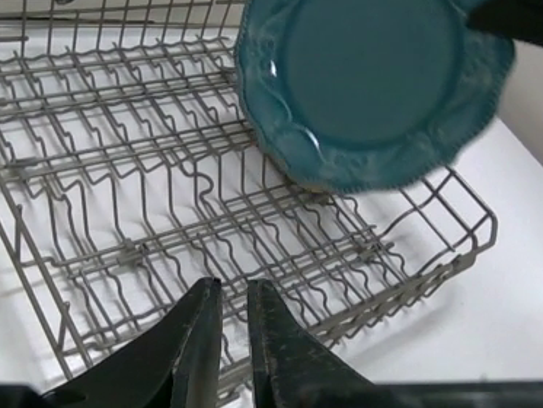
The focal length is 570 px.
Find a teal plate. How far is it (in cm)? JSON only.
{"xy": [369, 82], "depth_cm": 42.5}
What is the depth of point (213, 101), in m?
0.678
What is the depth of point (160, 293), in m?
0.494
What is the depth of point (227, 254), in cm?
54.5
